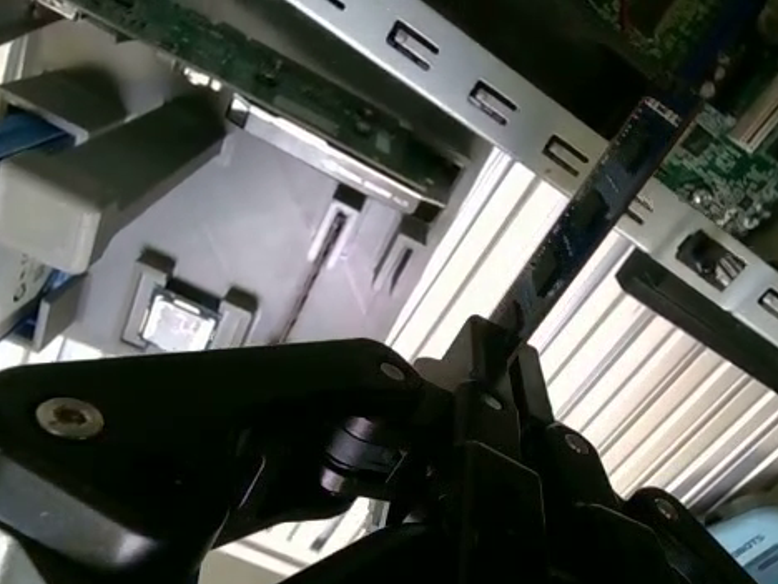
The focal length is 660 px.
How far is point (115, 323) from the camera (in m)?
0.36
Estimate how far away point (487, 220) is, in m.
0.34
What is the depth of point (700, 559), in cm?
10.8
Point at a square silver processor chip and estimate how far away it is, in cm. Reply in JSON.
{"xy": [178, 326], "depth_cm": 35.6}
